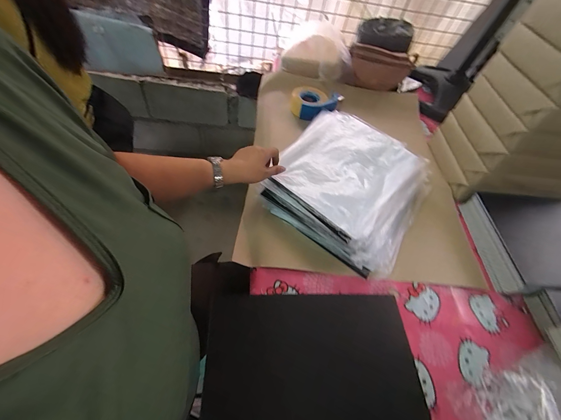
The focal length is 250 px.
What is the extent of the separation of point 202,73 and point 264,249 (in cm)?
101.3

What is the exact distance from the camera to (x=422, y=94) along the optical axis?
1047 mm

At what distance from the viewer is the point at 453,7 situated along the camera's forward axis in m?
1.021

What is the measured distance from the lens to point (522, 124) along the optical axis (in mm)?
565

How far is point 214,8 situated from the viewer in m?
1.025

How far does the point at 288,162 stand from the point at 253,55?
0.784 meters

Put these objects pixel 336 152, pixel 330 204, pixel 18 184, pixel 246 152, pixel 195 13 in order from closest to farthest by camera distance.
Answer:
1. pixel 18 184
2. pixel 246 152
3. pixel 330 204
4. pixel 336 152
5. pixel 195 13

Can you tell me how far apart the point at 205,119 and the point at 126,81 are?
37.6cm

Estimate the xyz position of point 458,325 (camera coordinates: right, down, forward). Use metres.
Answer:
(0.378, 0.247, 0.539)

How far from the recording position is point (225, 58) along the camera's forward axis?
115.8 cm

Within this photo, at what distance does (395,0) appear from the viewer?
3.281 ft

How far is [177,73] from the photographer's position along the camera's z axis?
1.190 meters

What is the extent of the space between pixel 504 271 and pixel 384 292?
303 mm

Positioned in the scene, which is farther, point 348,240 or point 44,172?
point 348,240

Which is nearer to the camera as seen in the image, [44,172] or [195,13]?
[44,172]

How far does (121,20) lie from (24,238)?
121.9 centimetres

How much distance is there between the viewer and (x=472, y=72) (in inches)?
43.79

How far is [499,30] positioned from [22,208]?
1499mm

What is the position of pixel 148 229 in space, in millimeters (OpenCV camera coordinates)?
(-141, 21, 271)

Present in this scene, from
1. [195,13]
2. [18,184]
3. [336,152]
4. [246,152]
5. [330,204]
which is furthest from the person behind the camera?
[195,13]

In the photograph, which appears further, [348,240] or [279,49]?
[279,49]

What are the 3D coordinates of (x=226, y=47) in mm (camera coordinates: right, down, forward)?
(-239, -723, 1130)

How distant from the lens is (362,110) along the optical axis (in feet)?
3.181
